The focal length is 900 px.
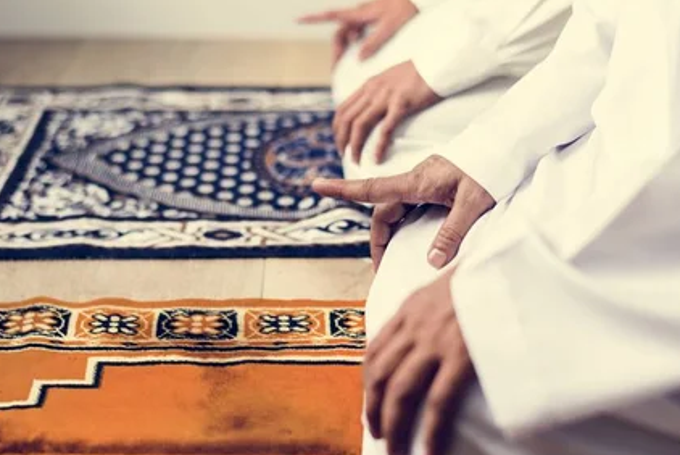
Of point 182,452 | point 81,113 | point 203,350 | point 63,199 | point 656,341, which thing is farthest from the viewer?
point 81,113

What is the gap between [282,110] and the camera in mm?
1815

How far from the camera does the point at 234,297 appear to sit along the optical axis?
1.21 m

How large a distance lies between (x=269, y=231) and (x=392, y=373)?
0.69m

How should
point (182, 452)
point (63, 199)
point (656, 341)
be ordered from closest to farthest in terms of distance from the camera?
point (656, 341) < point (182, 452) < point (63, 199)

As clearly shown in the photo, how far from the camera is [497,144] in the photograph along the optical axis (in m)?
0.92

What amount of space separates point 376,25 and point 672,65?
873mm

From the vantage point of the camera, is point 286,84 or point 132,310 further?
point 286,84

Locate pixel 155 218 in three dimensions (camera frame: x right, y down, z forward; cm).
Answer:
(-29, -1, 141)

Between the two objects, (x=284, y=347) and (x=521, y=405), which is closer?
(x=521, y=405)

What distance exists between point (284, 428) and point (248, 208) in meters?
0.55

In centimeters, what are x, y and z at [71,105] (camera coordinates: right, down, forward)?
(-54, -24, 182)

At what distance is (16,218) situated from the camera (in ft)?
4.62

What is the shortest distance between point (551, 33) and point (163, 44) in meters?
1.28

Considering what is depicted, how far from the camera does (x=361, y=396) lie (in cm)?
100

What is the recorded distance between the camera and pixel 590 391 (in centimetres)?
64

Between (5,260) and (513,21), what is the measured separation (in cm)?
77

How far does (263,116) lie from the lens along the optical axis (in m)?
1.78

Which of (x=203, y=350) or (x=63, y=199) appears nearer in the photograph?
(x=203, y=350)

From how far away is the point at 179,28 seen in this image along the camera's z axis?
89.1 inches

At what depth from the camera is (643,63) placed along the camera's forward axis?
722 mm

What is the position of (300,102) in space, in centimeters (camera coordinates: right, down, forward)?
(-8, -26, 186)

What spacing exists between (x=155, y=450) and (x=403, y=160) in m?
0.47
